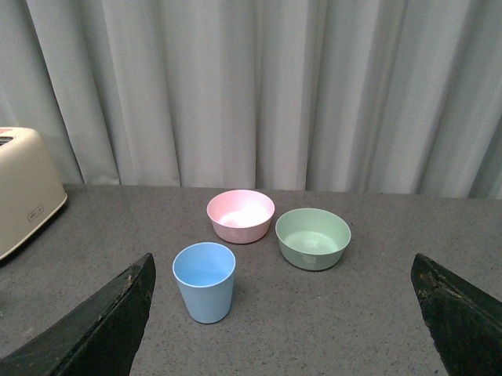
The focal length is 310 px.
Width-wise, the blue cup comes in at 65 millimetres.
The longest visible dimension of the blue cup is 101 millimetres.
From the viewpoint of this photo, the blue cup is 428 millimetres away.
